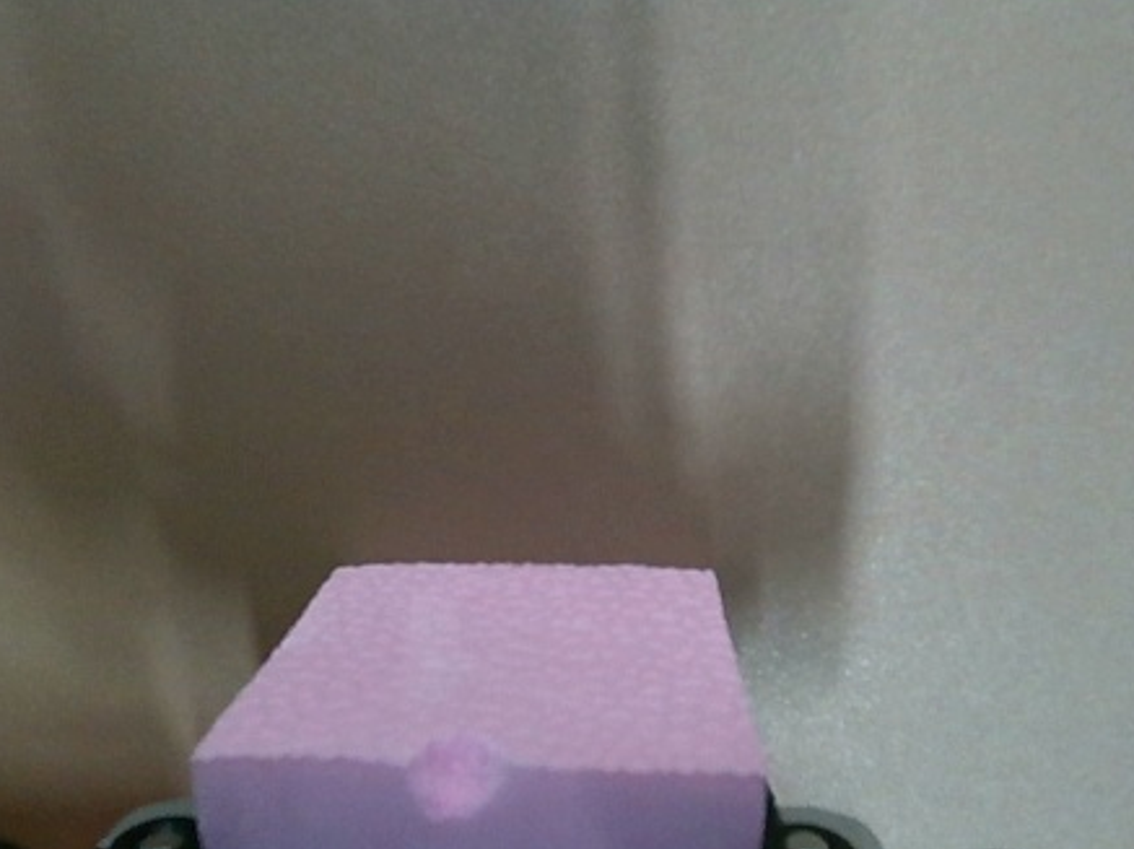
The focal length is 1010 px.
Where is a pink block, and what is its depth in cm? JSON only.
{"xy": [481, 795], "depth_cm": 10.3}
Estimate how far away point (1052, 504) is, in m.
0.153
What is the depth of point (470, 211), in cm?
14.7
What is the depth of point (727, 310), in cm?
14.8
